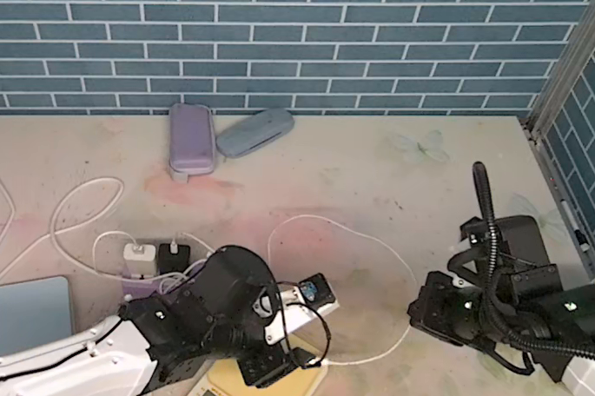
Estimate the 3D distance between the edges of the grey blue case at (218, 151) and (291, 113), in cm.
16.4
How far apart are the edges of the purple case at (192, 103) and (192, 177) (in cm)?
16.7
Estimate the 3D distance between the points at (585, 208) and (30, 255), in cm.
97.1
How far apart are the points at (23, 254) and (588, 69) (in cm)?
102.3
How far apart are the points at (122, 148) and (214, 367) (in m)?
0.471
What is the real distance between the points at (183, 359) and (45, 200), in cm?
59.4
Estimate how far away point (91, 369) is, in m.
0.532
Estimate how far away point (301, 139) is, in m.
1.215
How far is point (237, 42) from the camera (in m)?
1.128
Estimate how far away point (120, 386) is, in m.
0.560
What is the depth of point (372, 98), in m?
1.235
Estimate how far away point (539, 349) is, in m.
0.553
